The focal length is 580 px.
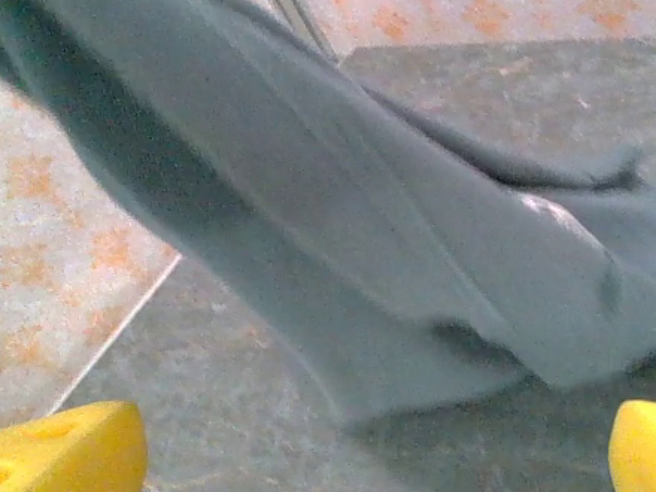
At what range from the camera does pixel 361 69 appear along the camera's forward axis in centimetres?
77.1

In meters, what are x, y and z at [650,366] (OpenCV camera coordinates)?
(0.204, 0.076, 0.356)

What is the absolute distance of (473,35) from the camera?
67.4 centimetres

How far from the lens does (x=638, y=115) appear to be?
0.486 m

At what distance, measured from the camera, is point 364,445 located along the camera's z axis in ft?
1.394

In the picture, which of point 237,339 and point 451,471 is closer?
point 451,471

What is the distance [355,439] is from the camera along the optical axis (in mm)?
431

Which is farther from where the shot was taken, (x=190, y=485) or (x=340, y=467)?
(x=190, y=485)

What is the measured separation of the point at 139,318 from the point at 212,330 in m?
0.117

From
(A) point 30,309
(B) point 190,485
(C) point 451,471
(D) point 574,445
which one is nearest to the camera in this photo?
(D) point 574,445

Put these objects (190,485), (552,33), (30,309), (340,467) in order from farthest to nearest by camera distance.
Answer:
(30,309)
(552,33)
(190,485)
(340,467)

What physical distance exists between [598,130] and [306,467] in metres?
0.374

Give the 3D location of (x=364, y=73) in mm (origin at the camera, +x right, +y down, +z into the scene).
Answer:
(49, -229, 760)

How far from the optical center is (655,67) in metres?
0.512

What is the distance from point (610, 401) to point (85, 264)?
22.81 inches

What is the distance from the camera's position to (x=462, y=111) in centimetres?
60.9

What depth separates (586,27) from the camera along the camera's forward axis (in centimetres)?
57.5

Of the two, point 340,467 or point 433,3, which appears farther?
point 433,3

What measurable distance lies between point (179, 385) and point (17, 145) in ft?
1.007

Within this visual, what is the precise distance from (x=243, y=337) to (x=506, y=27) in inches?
17.47

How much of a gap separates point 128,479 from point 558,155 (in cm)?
48.7

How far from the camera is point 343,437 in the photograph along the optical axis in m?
0.437

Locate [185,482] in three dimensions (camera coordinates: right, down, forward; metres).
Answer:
(-0.112, 0.187, 0.485)
